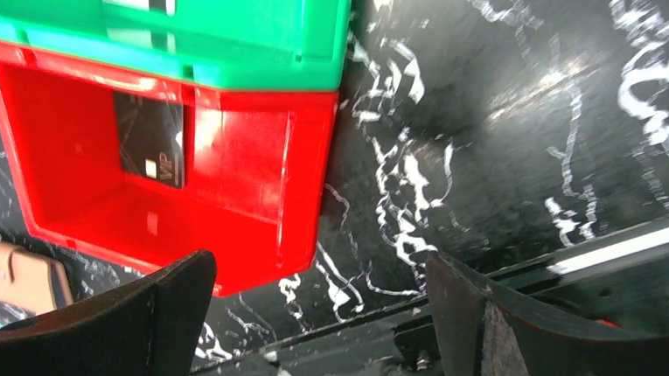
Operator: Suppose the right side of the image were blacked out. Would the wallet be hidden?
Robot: no
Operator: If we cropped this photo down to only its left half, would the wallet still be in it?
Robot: yes
